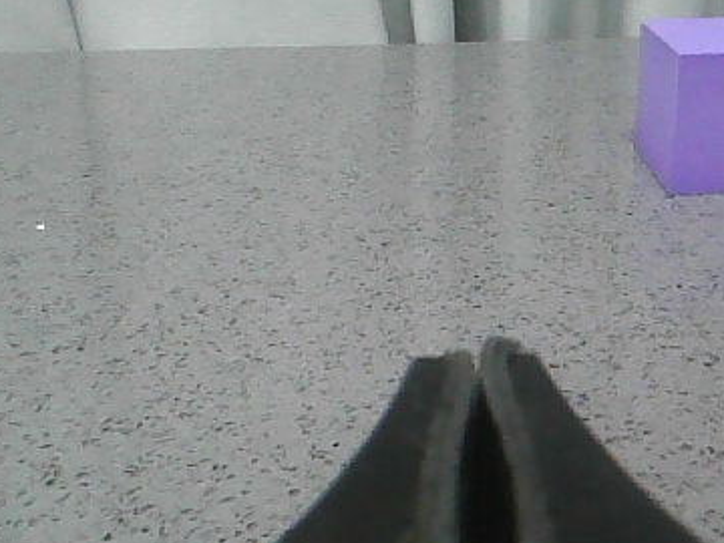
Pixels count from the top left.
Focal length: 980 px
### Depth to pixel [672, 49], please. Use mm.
roughly 372 mm

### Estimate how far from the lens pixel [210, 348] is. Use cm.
roughly 30.8 cm

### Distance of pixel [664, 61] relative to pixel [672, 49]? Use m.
roughly 0.012 m

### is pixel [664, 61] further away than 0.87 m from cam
no

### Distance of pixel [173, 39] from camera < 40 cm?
no

